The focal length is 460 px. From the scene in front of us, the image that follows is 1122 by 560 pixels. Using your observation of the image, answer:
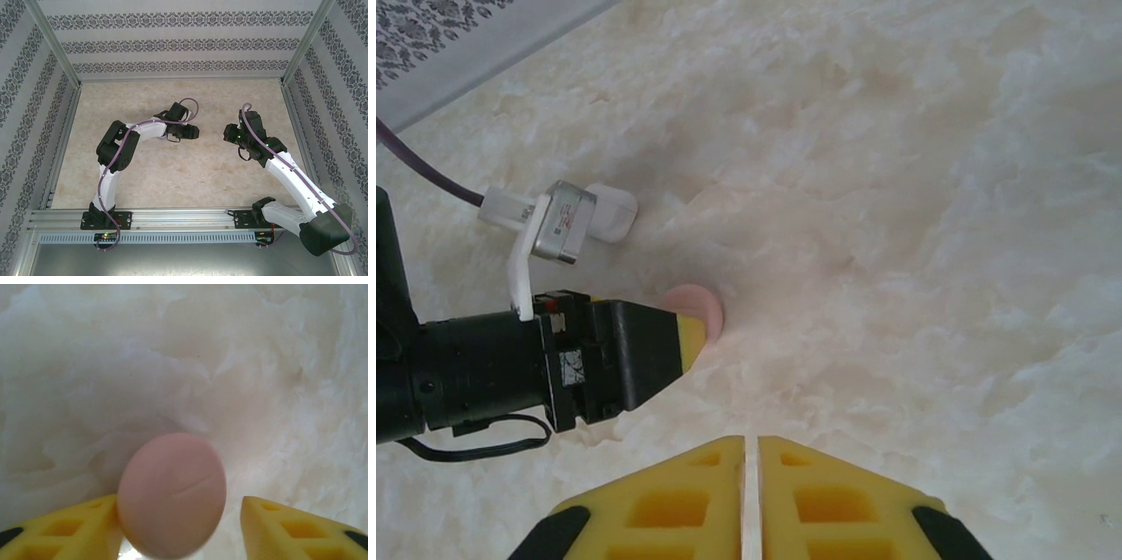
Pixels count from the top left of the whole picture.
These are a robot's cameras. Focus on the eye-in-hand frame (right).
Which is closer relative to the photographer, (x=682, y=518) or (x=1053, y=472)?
(x=682, y=518)

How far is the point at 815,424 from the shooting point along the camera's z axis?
0.905 ft

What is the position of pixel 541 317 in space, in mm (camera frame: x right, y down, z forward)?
(-106, 16, 234)

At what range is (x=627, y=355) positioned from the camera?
0.797 ft

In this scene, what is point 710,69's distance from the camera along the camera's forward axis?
39.2cm

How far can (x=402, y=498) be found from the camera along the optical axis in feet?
1.40

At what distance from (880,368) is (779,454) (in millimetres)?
201

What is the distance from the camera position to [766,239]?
32.4cm

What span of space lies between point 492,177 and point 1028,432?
53.5 cm

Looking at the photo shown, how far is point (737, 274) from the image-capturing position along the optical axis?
0.33 meters

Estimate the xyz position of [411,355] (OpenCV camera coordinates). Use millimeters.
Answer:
(-155, 32, 209)

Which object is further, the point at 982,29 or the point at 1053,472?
the point at 982,29

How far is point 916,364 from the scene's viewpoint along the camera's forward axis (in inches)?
10.20

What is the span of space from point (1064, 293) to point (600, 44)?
0.47 metres

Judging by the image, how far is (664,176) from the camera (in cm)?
38.4

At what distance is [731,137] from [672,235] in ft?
0.30

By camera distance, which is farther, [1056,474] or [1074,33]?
[1074,33]
